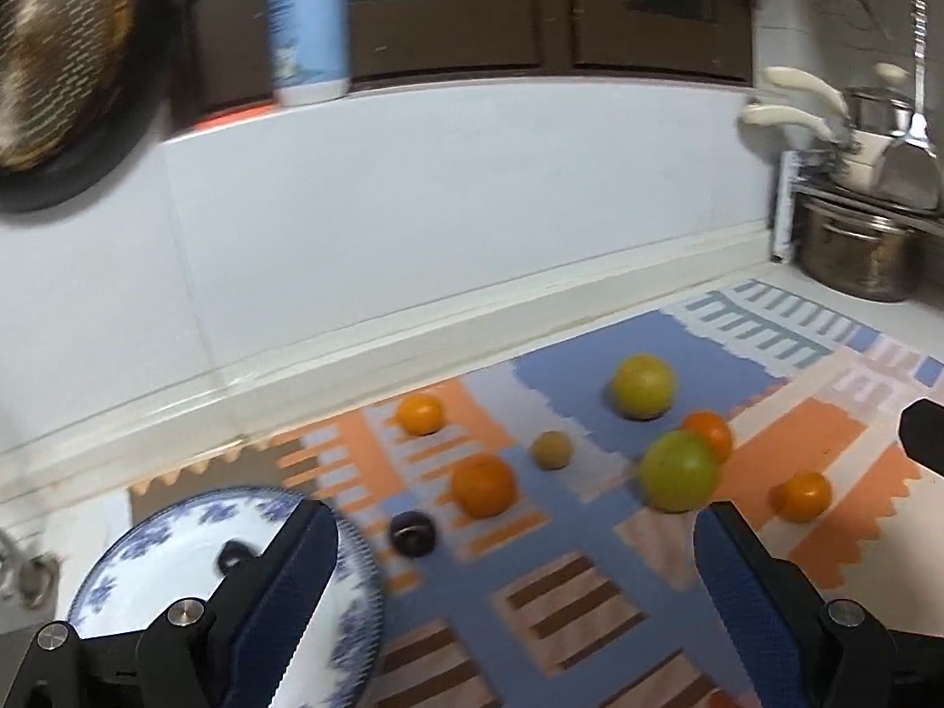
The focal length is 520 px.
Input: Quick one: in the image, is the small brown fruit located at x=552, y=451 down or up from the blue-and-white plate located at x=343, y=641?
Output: Up.
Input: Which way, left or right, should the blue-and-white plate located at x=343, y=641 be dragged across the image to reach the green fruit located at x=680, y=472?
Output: Right.
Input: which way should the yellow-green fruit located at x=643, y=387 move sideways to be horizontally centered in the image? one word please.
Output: Left.
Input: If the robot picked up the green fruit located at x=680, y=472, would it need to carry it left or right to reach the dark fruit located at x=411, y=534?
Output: Left.
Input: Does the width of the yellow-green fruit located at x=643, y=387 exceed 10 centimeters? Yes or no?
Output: No.
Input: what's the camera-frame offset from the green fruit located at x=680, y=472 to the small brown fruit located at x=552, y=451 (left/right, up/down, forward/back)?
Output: Left: 7.0 centimeters, then up: 0.5 centimeters, then forward: 5.6 centimeters.
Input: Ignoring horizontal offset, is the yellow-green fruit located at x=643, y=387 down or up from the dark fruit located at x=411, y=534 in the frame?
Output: Up.
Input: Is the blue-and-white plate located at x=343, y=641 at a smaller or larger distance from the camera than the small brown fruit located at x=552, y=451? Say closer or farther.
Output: Closer.
